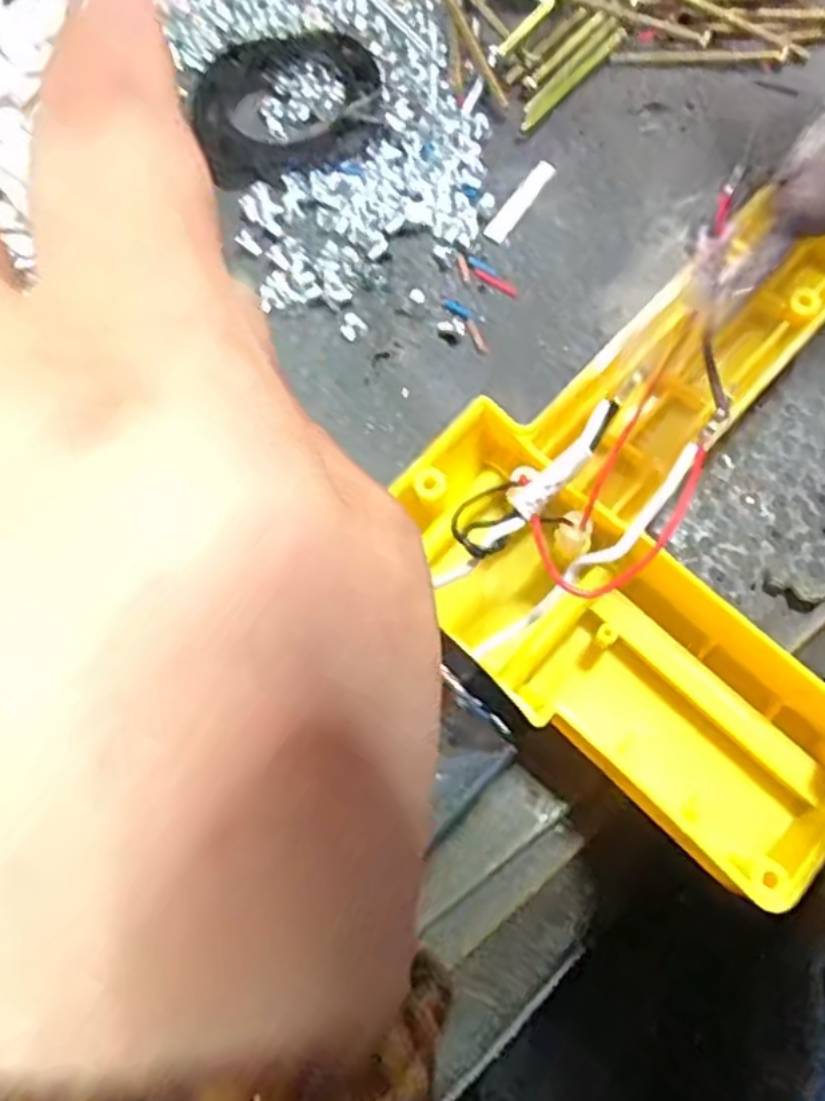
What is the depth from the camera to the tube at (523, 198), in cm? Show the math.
Opposite edges: (548, 163), (490, 241)
True span across the view ≈ 2.9 cm
Span in pixels = √((548 − 490)² + (241 − 163)²) = 97 px
Focal length ≈ 830 px
Distance = focal length × true span ÷ span in pixels = 830 × 2.9 ÷ 97 = 24.8 cm
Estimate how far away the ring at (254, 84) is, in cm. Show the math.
Opposite edges: (189, 110), (380, 110)
True span across the view ≈ 5.9 cm
Span in pixels = 380 − 189 = 191 px
Distance = focal length × true span ÷ span in pixels = 830 × 5.9 ÷ 191 = 25.6 cm
